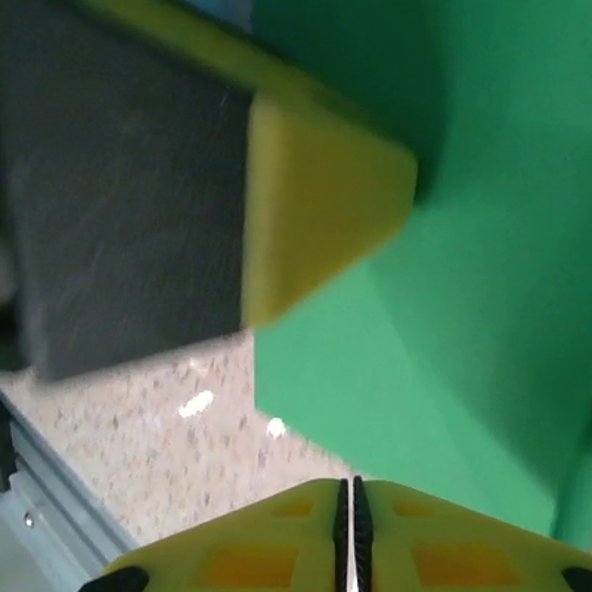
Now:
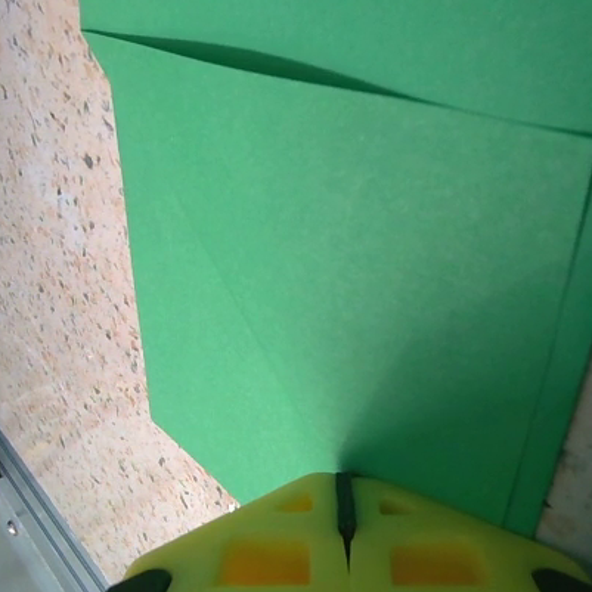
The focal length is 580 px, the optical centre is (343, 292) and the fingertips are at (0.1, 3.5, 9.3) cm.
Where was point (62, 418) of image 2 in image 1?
[122, 400]
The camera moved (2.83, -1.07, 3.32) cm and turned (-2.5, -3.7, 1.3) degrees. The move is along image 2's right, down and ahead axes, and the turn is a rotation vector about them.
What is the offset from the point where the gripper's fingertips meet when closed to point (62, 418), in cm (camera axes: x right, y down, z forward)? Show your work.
In image 1: (122, 400)
Lens distortion: small
Corrected for the turn = (122, 400) rotated by (2.5, 3.7, -1.3) degrees = (167, 376)
Disparity in x = 167 - 62 = 105 px
Pixels from centre = 167 - 343 = -176 px
Depth = (focal length × move right - pixels from centre × move ahead) / disparity = (580 × 2.83 - (-176) × 3.32) / 105 = (1641.4 - (-584.32)) / 105 = 2225.72 / 105 = 21.2 cm
Right of the camera = (x - centre x) × depth / focal length = (62 - 343) × 21.2 / 580 = -10.3 cm
Down from the camera = (y - centre y) × depth / focal length = (418 - 292) × 21.2 / 580 = 4.6 cm
From the fingertips = (right, down, depth) - fingertips = (-10.3, 4.6, 21.2) - (0.1, 3.5, 9.3) = (-10.4, 1.1, 11.9) cm
Would closing now pinch that exact spot? no
